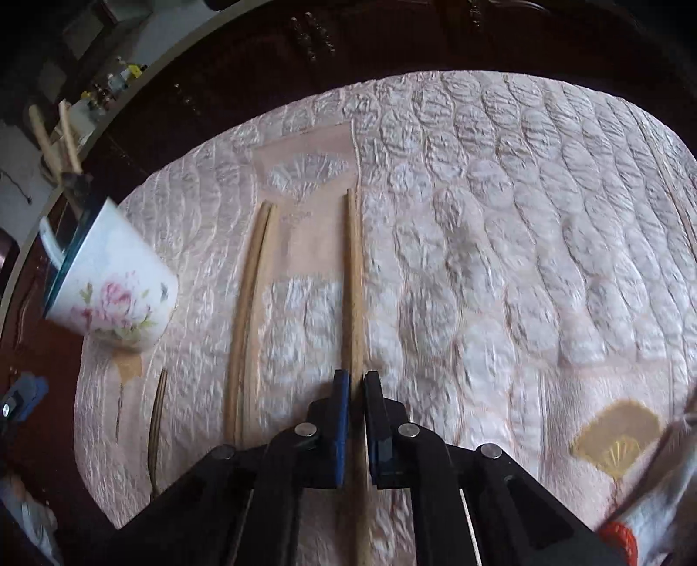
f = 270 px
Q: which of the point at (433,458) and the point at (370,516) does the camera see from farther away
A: Probably the point at (370,516).
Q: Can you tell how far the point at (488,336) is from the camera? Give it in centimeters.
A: Roughly 11.8 cm.
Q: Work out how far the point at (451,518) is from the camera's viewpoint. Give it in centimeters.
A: I'd estimate 4.4 cm.
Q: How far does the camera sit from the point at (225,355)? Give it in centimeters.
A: Estimated at 16.1 cm.
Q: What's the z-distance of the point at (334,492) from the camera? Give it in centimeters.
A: 10.9 cm or so.
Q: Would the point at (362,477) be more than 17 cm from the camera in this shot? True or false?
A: False.
